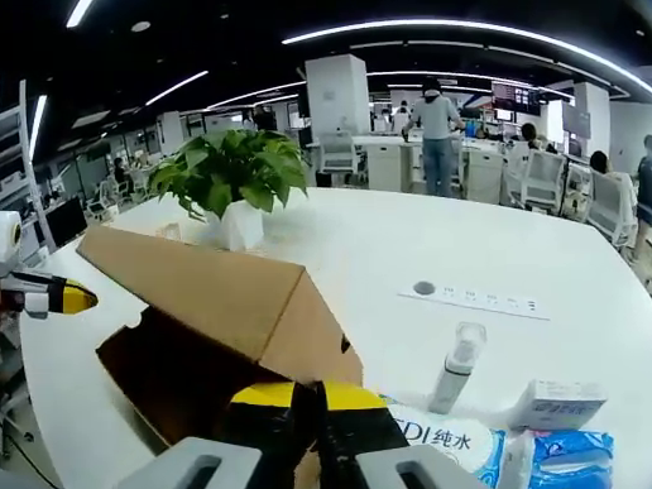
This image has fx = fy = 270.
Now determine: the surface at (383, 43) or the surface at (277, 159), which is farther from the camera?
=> It would be the surface at (383, 43).
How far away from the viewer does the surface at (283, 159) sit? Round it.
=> 59 centimeters, roughly.
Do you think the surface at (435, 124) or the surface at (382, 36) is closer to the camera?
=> The nearer one is the surface at (435, 124).
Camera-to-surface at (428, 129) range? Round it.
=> Roughly 238 centimeters.
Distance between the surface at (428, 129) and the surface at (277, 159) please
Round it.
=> Just about 236 centimeters.
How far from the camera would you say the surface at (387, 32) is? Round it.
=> Approximately 354 centimeters.
